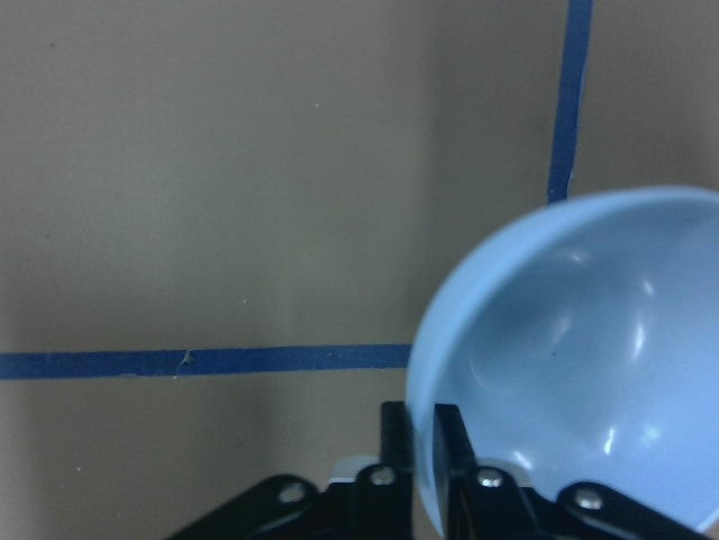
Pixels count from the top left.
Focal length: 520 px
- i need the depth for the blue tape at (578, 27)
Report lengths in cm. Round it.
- The depth is 20 cm.
